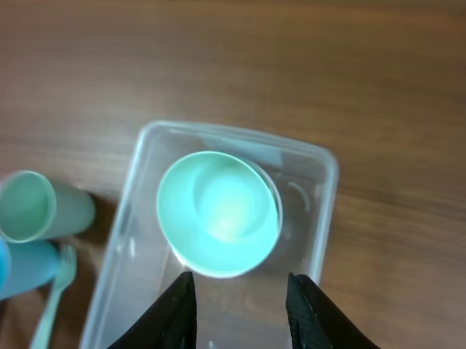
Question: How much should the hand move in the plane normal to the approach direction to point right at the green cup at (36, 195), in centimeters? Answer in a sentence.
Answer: To line the gripper up with the green cup at (36, 195) in its own frame, it should move 25.1 centimeters left and 11.5 centimeters down.

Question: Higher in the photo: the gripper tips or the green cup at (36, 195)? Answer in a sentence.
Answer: In the photo, the green cup at (36, 195) appears higher than the gripper tips.

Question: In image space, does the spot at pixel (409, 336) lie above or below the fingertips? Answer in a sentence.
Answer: In the photo, the spot at pixel (409, 336) is below the fingertips.

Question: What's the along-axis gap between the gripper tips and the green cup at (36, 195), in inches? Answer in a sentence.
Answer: Depth-wise, along the approach, the green cup at (36, 195) lies in front of the fingers by 10.0 inches.

